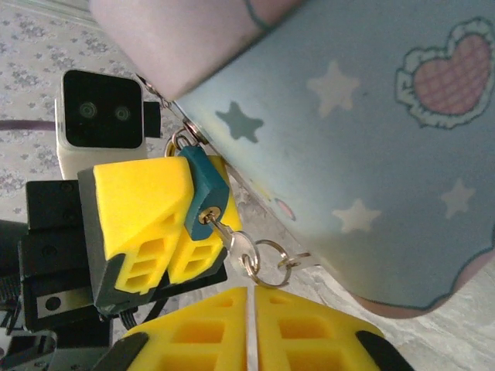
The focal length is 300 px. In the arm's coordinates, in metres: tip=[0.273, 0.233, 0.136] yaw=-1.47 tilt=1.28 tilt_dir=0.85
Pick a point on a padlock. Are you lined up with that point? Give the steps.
Padlock: at (203, 185)
Spot straight below the gripper: (486, 292)
Gap right in the picture ≈ 0.004 m
Gap up in the picture ≈ 0.035 m
Picture right, in the arm's axes = (cos(yaw), sin(yaw)) = (cos(-1.47), sin(-1.47)) = (0.101, -0.995)
Picture up, in the arm's axes = (-sin(yaw), cos(yaw)) = (0.995, 0.101)
Move = gap right * picture right + gap up * picture up = 0.004 * (0.101, -0.995) + 0.035 * (0.995, 0.101) = (0.035, 0.000) m
Goal = tip + move = (0.273, 0.233) + (0.035, 0.000) = (0.308, 0.233) m
Length of the move = sqrt(0.035^2 + 0.000^2) = 0.035 m
Lined up (within 0.02 m)? 0.035 >= 0.02, so no
